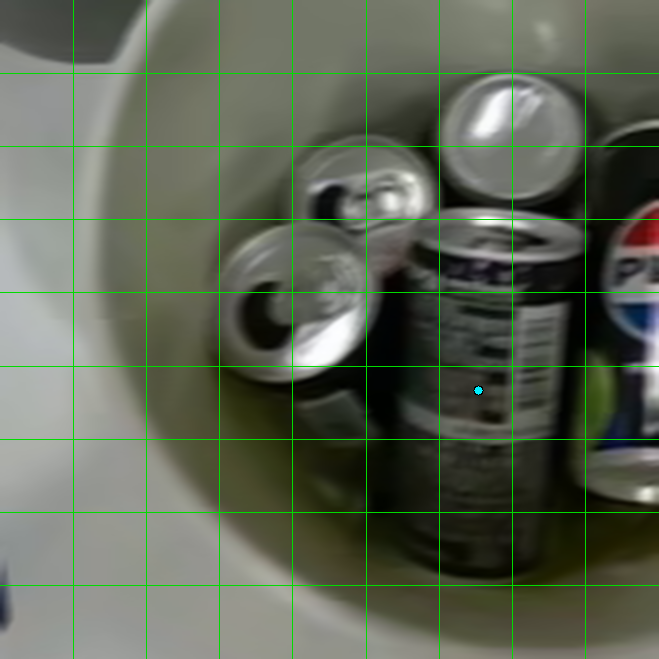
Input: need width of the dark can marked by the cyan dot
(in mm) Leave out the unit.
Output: 46
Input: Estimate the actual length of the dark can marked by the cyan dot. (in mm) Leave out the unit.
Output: 109
